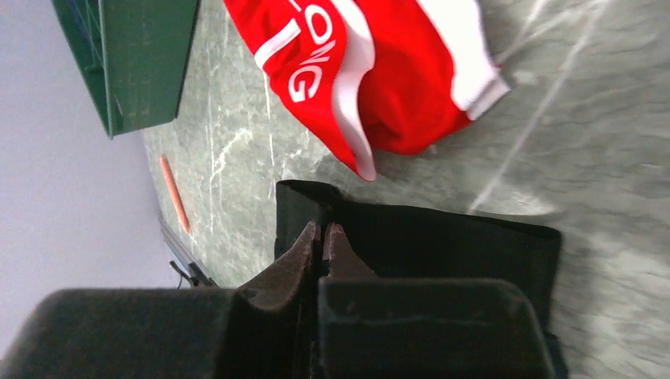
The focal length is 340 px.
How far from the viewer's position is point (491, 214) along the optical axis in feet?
0.535

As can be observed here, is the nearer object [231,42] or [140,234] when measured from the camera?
[231,42]

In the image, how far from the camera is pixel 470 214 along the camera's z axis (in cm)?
17.2

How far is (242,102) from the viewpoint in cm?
31.9

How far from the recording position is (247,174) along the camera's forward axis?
35.8cm

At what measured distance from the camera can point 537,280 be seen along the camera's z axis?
15.1 cm

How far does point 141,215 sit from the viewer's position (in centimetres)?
74.6

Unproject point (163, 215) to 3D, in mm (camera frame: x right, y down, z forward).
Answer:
(-395, 62, 756)

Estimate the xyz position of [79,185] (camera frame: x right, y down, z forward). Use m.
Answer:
(-0.500, -0.004, 0.647)

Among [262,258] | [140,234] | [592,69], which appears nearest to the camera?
[592,69]

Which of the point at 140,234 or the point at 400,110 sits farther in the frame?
the point at 140,234

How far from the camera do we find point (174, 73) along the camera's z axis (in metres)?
0.391

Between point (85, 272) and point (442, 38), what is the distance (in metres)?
0.834

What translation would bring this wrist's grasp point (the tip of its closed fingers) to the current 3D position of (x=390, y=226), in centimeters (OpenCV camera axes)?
(3.4, 0.4, 5.0)

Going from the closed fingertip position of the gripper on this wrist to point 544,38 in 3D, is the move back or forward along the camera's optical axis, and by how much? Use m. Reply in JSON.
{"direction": "back", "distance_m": 0.023}

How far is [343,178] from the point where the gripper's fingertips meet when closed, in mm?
95

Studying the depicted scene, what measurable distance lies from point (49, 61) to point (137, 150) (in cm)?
19.9

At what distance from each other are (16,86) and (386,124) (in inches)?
26.59

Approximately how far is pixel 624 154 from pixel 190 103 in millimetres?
426

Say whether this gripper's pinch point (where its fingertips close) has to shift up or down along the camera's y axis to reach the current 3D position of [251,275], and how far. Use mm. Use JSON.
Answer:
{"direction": "down", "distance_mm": 93}

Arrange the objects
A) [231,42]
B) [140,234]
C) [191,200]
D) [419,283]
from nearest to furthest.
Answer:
[419,283] < [231,42] < [191,200] < [140,234]

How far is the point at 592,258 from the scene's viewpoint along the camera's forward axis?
13.6 centimetres

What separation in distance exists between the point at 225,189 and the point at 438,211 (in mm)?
303

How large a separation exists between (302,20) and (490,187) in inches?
5.73

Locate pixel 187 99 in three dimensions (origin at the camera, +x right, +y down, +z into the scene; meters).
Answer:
(-0.192, -0.111, 0.426)

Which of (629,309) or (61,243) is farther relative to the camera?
(61,243)

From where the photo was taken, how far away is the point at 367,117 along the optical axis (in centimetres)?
17.5
